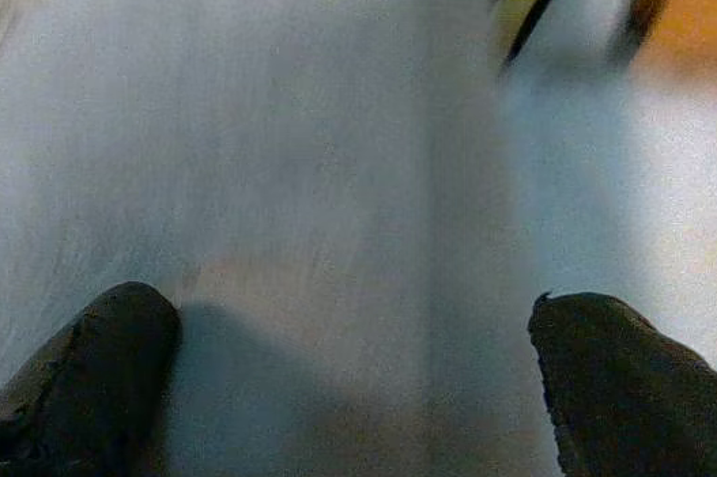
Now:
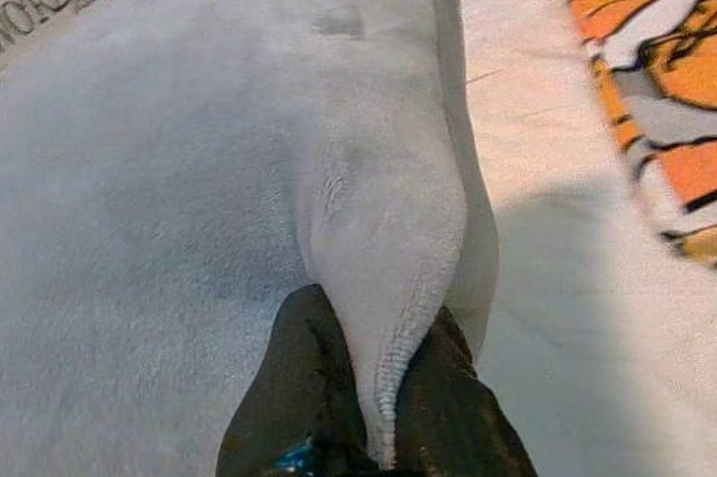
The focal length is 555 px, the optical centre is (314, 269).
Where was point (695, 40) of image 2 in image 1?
out of view
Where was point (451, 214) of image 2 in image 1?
moved
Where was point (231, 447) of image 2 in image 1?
on the gripper
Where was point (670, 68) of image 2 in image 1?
out of view
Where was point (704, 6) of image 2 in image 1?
out of view
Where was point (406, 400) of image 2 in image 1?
on the gripper
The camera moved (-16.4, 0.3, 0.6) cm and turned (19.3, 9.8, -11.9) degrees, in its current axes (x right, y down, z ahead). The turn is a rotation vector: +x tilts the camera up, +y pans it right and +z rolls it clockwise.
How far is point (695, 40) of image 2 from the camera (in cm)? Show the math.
In image 1: out of view, so can't triangulate
Estimated depth ≈ 38.9 cm
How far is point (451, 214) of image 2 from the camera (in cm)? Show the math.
In image 1: it moved, so can't triangulate
Estimated depth ≈ 8.1 cm
